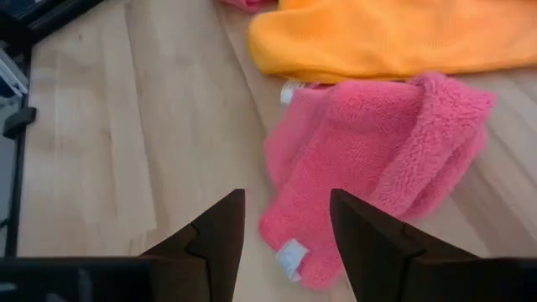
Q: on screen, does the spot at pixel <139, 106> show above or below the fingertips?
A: Above
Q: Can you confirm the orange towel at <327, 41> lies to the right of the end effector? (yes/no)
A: Yes
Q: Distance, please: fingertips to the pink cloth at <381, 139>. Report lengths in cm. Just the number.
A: 10.2
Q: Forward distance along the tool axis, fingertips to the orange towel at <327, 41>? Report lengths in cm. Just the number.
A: 19.5
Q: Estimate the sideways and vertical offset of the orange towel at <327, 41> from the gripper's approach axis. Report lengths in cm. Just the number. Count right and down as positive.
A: (5.1, -6.5)
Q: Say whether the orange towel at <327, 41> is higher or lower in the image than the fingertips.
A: Higher
